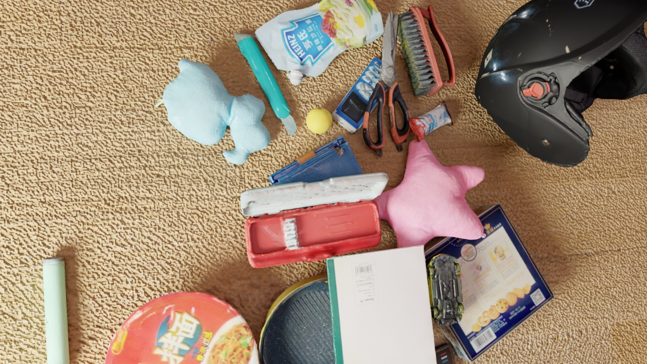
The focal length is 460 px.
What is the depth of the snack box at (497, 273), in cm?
74.1
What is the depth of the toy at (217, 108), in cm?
67.7
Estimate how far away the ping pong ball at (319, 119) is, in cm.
71.4
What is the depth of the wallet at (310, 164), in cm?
70.6
